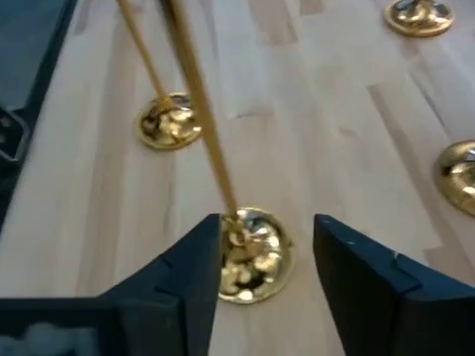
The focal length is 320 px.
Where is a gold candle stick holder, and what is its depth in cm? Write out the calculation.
Pixel: (418, 18)
Endpoints: (385, 18), (454, 18)
Span in the image = 454 - 385 = 69 px
Actual span ≈ 6.8 cm
Depth = focal length · actual span / span in the image = 320 · 6.8 / 69 = 31.5 cm
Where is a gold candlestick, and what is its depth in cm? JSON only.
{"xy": [257, 253], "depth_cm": 20.9}
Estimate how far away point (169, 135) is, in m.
0.275
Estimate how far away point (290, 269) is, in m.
0.207
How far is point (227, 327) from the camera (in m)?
0.193
